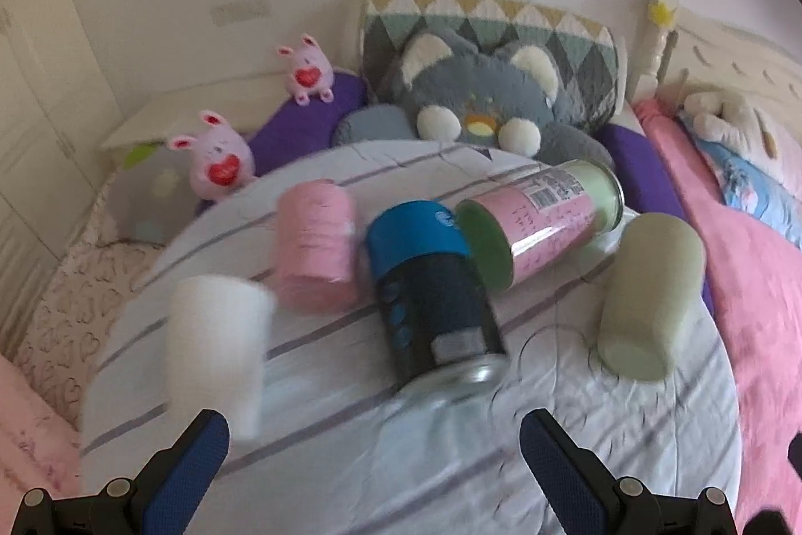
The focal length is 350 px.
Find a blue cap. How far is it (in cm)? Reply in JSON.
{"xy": [409, 230], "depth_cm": 19.7}
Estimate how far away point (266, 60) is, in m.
1.010
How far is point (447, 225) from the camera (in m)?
0.201
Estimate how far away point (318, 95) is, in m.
0.680
